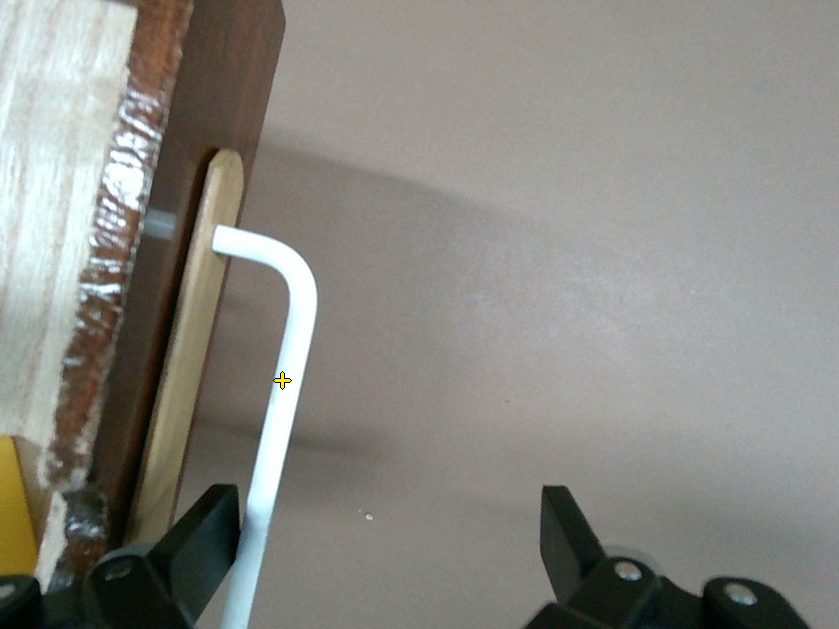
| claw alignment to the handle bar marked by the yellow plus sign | Left: 2.8 cm, then up: 4.8 cm. |
